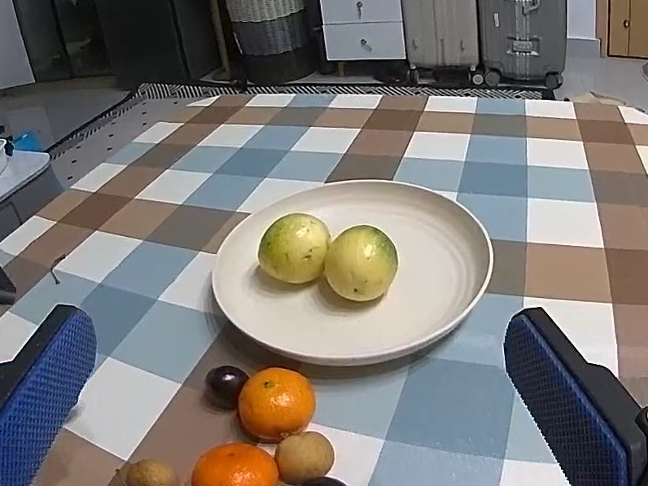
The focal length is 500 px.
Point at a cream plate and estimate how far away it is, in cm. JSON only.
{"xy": [446, 255], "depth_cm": 35.9}
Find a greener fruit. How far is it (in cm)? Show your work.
Pixel: (360, 258)
Edges: (344, 297), (378, 229)
Span in the image = √((378 - 344)² + (297 - 229)²) = 76 px
Real span ≈ 4.9 cm
Distance = focal length × real span / span in the image = 500 × 4.9 / 76 = 32.2 cm
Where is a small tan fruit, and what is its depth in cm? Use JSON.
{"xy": [306, 457], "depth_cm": 21.2}
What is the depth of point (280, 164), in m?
0.53
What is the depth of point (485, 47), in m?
1.78
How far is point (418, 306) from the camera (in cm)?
31.8
